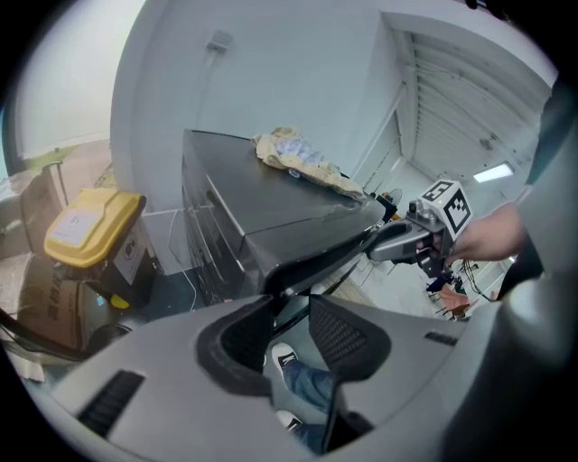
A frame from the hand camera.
how far away is the point at (222, 190) from the camera in this shot
Use a full sentence.
The point at (222, 190) is at a depth of 12.2 cm.
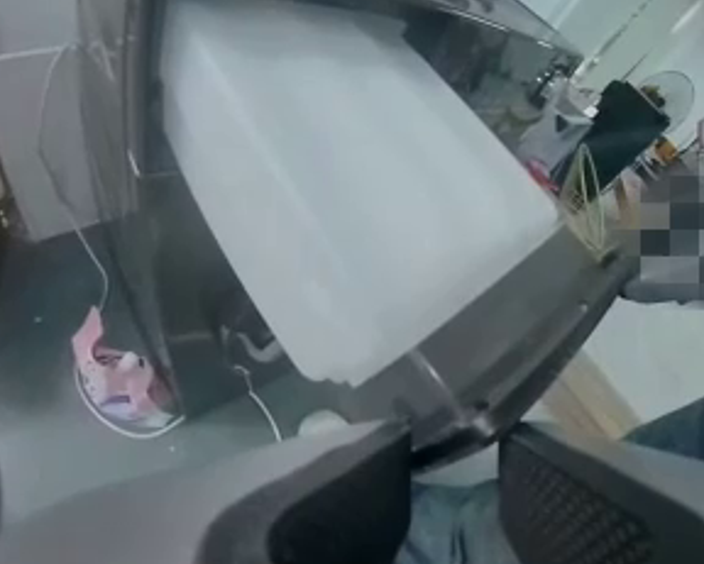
how far away is the point at (553, 142) from the camera in this shot
Use a full sentence.
The point at (553, 142) is at a depth of 148.8 cm.
